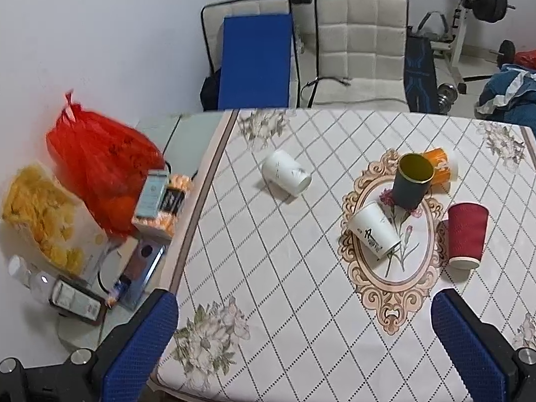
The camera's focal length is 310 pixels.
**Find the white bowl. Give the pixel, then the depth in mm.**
I can't tell, because I don't see any white bowl.

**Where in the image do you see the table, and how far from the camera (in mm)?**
302,336, 489 mm

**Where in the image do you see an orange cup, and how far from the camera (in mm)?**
440,164, 582 mm

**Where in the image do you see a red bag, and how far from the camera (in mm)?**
97,156, 536 mm

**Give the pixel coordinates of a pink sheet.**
This photo doesn't show any pink sheet.

